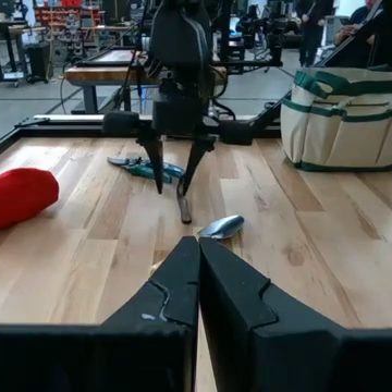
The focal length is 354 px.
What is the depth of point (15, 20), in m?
4.141
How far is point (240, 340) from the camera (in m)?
0.065
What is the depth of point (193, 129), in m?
0.410
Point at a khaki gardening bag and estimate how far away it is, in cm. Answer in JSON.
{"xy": [350, 121], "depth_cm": 52.6}
